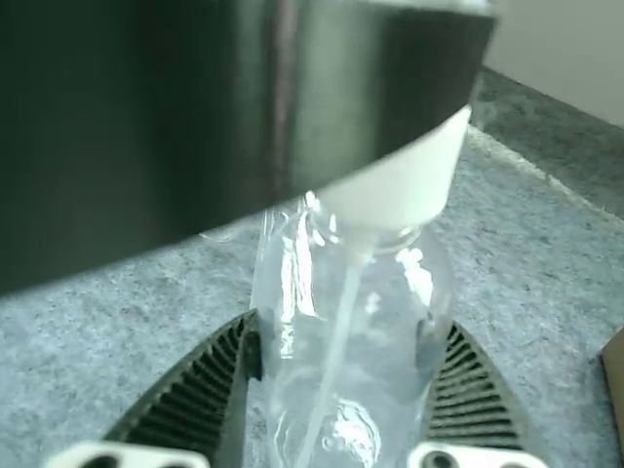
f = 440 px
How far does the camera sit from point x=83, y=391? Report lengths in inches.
Its depth is about 6.8 inches.
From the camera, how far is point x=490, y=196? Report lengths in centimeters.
29.2 centimeters or so.
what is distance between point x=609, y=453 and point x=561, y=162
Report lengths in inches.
About 8.4 inches.
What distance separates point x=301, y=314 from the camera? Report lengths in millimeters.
Depth: 114 millimeters.
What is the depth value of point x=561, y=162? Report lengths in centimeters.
Close to 32.9 centimeters.
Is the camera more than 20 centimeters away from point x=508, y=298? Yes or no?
yes
